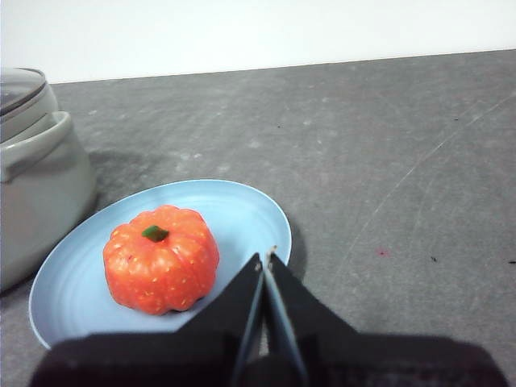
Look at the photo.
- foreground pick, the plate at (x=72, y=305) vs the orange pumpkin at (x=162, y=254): the orange pumpkin
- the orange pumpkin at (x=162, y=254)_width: 7.6 centimetres
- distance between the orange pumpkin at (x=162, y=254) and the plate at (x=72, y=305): 9.9 centimetres
